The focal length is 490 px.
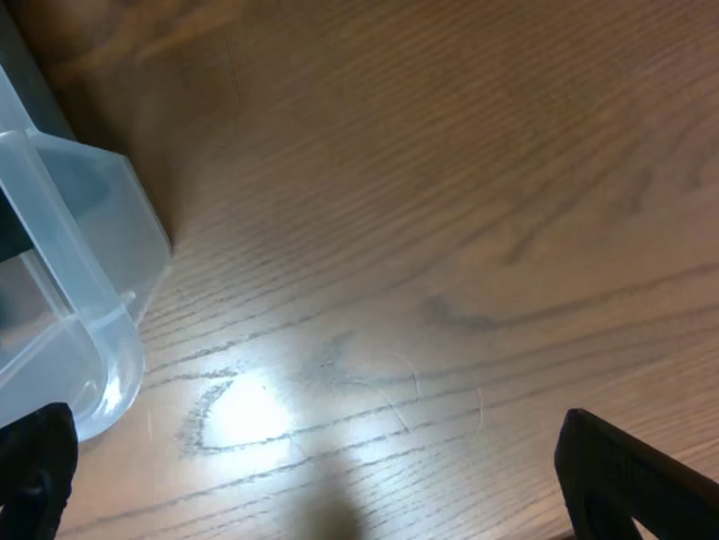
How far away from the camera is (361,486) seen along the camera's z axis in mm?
315

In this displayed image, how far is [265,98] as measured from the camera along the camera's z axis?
250mm

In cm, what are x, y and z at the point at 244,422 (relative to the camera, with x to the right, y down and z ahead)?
(-7.1, 9.4, 29.4)

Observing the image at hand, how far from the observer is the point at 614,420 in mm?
326

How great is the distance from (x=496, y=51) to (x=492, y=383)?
19.0 cm

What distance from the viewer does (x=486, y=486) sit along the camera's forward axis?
1.072 feet

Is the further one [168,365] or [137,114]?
[168,365]

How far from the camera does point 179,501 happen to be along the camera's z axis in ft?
0.992

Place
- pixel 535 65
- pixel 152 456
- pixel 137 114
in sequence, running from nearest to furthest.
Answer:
1. pixel 137 114
2. pixel 535 65
3. pixel 152 456

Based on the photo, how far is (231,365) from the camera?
0.284 m

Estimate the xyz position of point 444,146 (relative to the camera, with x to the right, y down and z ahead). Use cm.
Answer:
(4.5, -6.7, 26.8)

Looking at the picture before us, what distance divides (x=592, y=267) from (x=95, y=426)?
0.271 metres

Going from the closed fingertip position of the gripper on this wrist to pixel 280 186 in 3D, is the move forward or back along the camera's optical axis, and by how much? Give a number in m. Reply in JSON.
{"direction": "forward", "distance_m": 0.168}

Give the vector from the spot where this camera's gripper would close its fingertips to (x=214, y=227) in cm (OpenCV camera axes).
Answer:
(-7.1, -5.8, 16.8)

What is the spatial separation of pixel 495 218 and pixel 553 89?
74mm

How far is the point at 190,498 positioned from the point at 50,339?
0.437 ft

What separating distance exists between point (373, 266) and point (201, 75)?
13.7 cm

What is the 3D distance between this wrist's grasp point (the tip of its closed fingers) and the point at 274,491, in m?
0.244

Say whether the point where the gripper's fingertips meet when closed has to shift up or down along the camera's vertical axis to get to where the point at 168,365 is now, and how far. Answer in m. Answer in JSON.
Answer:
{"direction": "down", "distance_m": 0.022}

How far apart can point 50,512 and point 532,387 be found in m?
0.283

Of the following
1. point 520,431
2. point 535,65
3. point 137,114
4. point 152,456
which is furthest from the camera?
point 520,431

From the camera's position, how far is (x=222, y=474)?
0.988 feet

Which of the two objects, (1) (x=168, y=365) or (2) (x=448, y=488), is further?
(2) (x=448, y=488)

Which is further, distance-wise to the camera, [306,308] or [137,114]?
[306,308]

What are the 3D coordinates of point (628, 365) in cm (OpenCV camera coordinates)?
(16.6, 5.9, 31.7)

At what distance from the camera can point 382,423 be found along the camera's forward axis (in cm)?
30.6

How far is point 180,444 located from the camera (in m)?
0.293
